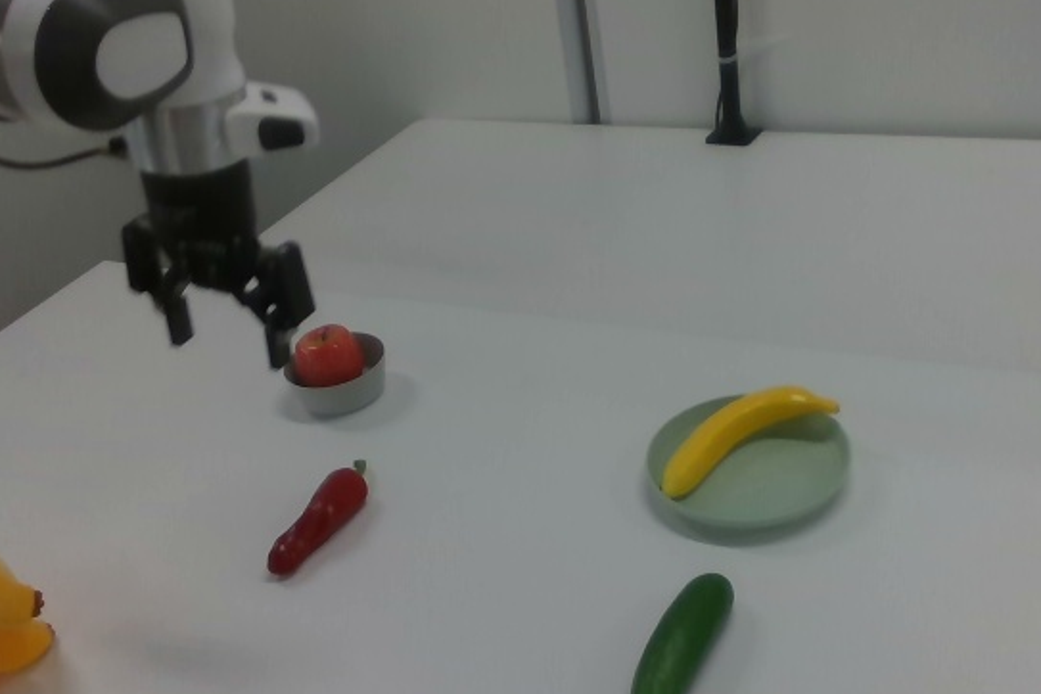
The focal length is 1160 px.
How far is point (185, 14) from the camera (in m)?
0.73
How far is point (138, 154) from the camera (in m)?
0.79
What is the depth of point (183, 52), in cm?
72.4
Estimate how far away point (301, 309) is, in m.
0.87
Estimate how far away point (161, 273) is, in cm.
92.0
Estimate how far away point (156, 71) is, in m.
0.71
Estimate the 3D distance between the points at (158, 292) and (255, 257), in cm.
10.3
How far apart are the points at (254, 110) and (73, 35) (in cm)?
15.3
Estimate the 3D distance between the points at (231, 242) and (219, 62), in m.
0.13
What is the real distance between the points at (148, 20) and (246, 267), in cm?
21.1
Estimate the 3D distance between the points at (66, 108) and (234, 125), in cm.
13.4
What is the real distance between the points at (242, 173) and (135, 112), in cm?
12.5
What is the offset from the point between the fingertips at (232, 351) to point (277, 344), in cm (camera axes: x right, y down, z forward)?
4.3, -0.5, -3.3
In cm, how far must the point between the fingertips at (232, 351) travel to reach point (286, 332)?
6.1
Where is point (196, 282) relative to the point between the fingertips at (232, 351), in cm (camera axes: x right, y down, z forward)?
-1.6, -5.1, -4.2
